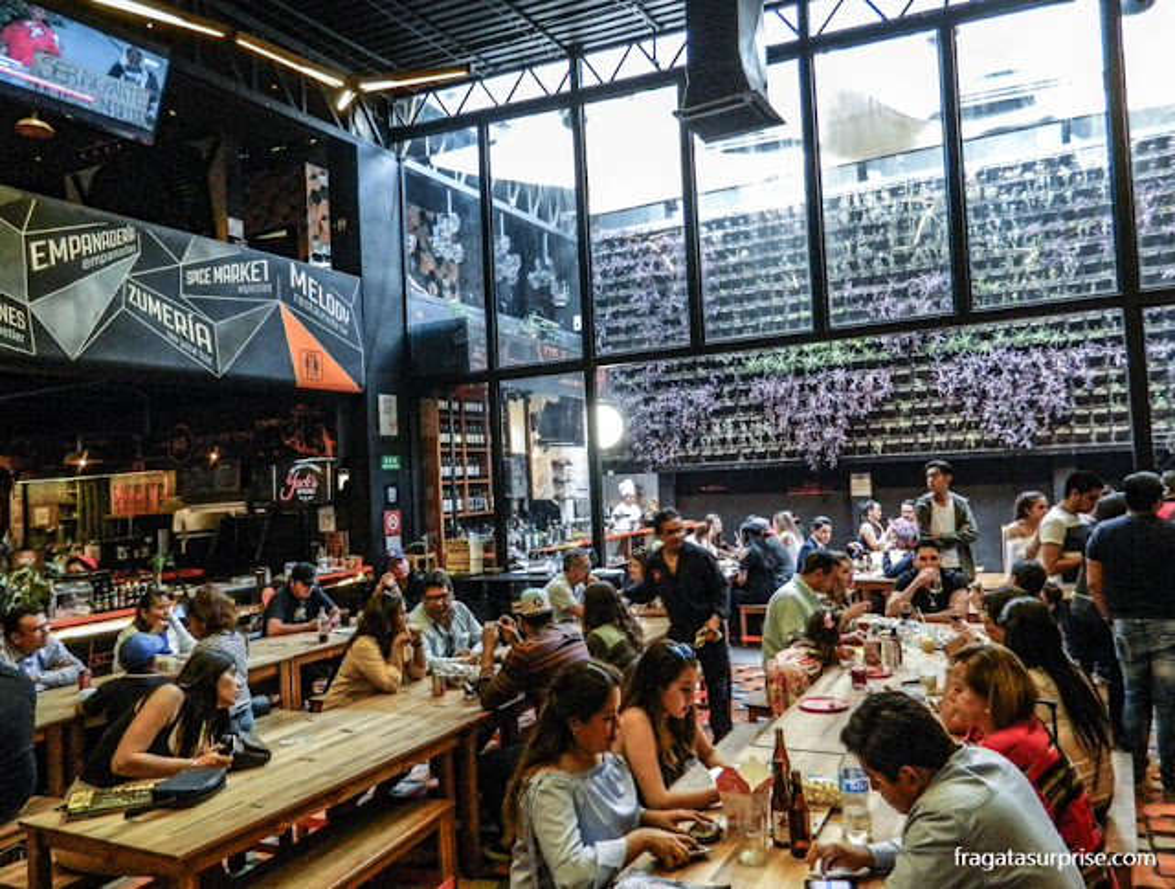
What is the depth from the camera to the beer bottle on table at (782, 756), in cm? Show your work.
Edge pixels: (776, 727), (788, 778)
Actual size parallel to the image plane ≈ 15.6 cm
Size in the image = √((788 - 776)² + (778 - 727)²) = 52 px
Focal length ≈ 850 px
Distance from the camera = focal length × actual size / size in the image = 850 × 15.6 / 52 = 255.0 cm
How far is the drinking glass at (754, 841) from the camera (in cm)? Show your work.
Edge pixels: (752, 810), (752, 866)
Actual size parallel to the image plane ≈ 16.3 cm
Size in the image = 866 - 810 = 56 px
Distance from the camera = focal length × actual size / size in the image = 850 × 16.3 / 56 = 247.4 cm
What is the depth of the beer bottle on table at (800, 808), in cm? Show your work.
Edge pixels: (797, 770), (801, 858)
Actual size parallel to the image plane ≈ 25.3 cm
Size in the image = √((801 - 797)² + (858 - 770)²) = 88 px
Distance from the camera = focal length × actual size / size in the image = 850 × 25.3 / 88 = 244.4 cm
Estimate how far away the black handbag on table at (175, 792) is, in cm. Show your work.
Edge pixels: (124, 814), (226, 773)
Actual size parallel to the image plane ≈ 39.2 cm
Size in the image = √((226 - 124)² + (814 - 773)²) = 110 px
Distance from the camera = focal length × actual size / size in the image = 850 × 39.2 / 110 = 302.9 cm
